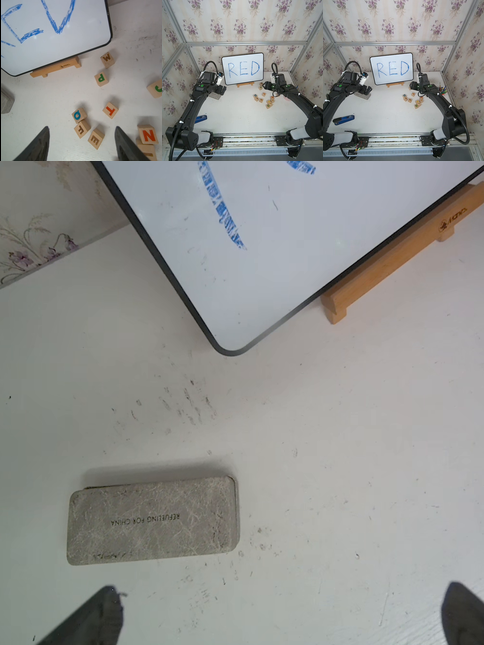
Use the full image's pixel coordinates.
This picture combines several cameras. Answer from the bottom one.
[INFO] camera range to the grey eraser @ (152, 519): 30.5 cm.
